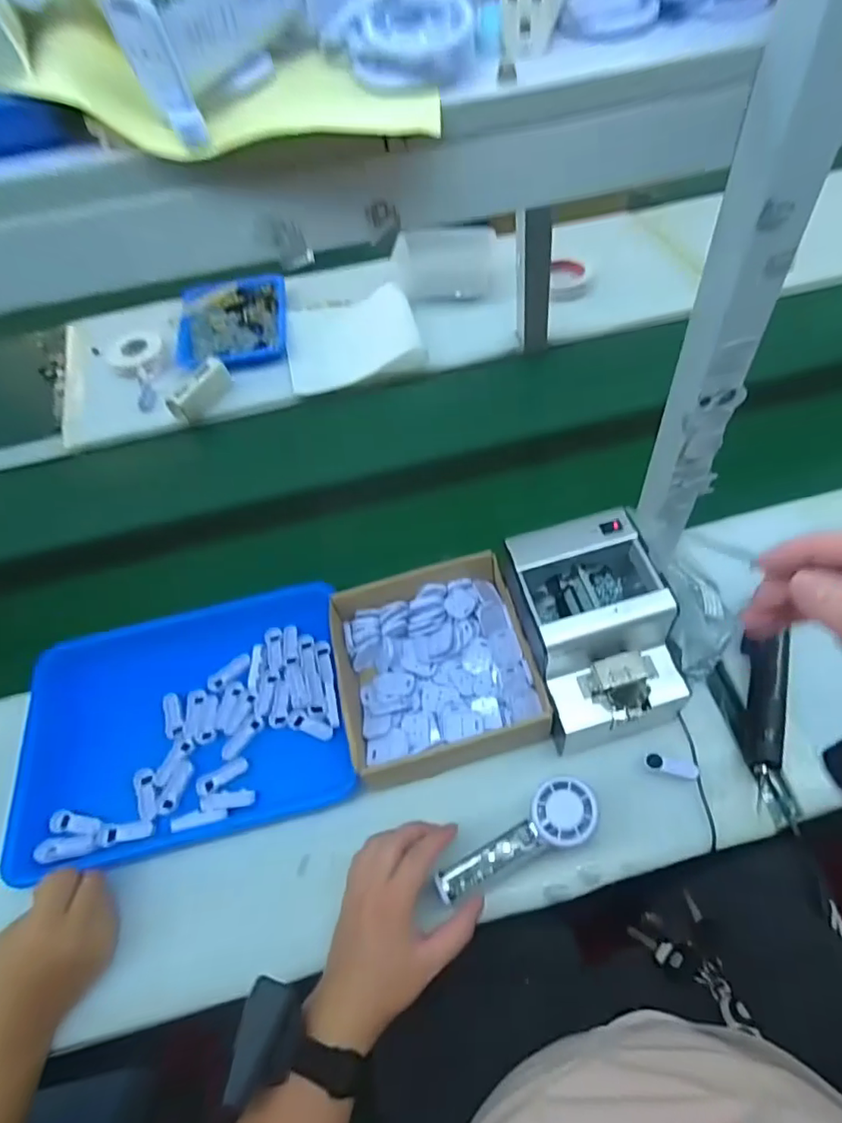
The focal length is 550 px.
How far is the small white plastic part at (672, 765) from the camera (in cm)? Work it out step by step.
Opposite edges: (644, 760), (699, 775)
Real span ≈ 5.5 cm
Span in the image = sqrt((699 - 644)^2 + (775 - 760)^2) = 57 px
Depth = focal length * real span / span in the image = 550 * 5.5 / 57 = 53.1 cm
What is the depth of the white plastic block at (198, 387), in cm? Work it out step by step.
Opposite edges: (173, 417), (227, 368)
Real span ≈ 11.0 cm
Span in the image = sqrt((227 - 173)^2 + (417 - 368)^2) = 73 px
Depth = focal length * real span / span in the image = 550 * 11.0 / 73 = 82.9 cm
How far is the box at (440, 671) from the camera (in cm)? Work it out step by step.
Opposite edges: (339, 700), (529, 645)
Real span ≈ 20.7 cm
Span in the image = sqrt((529 - 339)^2 + (700 - 645)^2) = 198 px
Depth = focal length * real span / span in the image = 550 * 20.7 / 198 = 57.5 cm
